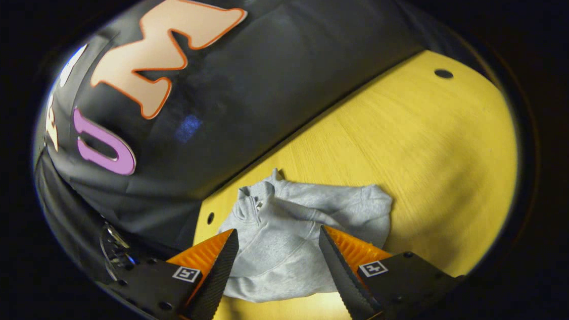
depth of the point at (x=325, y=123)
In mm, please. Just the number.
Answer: 369
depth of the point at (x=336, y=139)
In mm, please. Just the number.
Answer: 317
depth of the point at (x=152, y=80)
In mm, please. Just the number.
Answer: 214
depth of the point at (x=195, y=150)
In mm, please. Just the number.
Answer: 375
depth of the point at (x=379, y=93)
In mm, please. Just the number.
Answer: 294
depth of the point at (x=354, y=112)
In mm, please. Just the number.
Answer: 319
